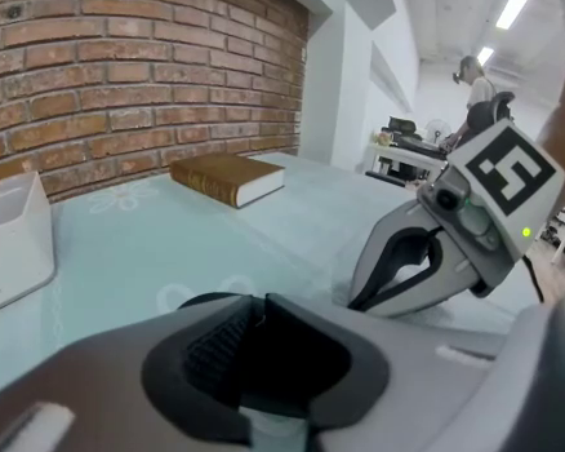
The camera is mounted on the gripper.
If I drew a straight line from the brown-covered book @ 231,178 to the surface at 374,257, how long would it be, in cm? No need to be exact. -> about 26 cm
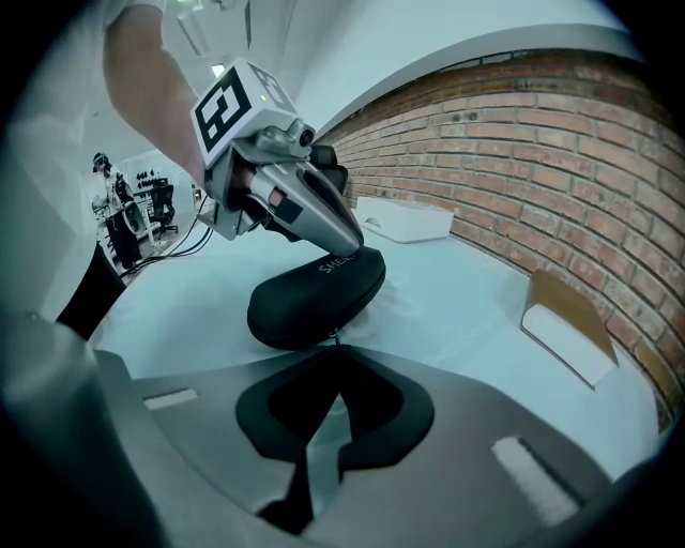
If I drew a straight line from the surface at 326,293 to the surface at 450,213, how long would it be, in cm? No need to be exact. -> about 49 cm
